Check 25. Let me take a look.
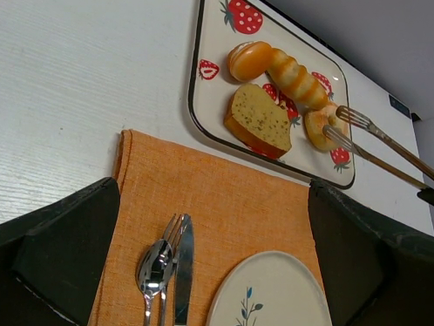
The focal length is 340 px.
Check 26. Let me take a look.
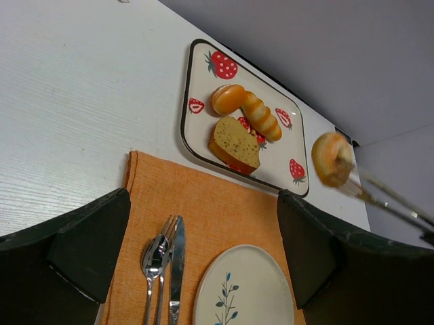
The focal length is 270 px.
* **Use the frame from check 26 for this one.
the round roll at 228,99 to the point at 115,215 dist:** 0.388 meters
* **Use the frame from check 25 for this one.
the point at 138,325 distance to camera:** 0.318 meters
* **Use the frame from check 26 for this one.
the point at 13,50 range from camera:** 0.313 meters
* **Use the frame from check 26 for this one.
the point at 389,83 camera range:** 0.690 meters
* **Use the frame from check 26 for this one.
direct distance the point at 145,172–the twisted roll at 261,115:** 0.294 meters
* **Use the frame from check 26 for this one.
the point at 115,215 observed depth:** 0.127 meters
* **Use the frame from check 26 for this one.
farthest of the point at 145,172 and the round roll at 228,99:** the round roll at 228,99
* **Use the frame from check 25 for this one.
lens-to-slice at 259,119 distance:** 0.467 meters
